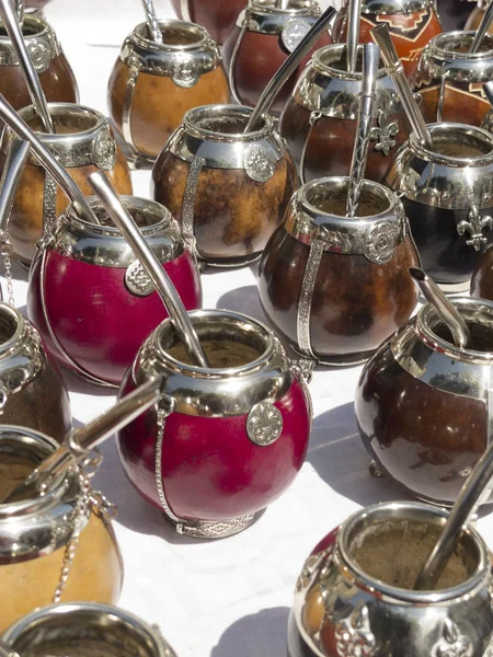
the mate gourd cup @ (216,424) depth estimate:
72.2 centimeters
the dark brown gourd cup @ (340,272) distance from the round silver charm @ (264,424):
15.9 centimeters
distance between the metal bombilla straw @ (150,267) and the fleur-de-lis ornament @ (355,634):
21.3 centimeters
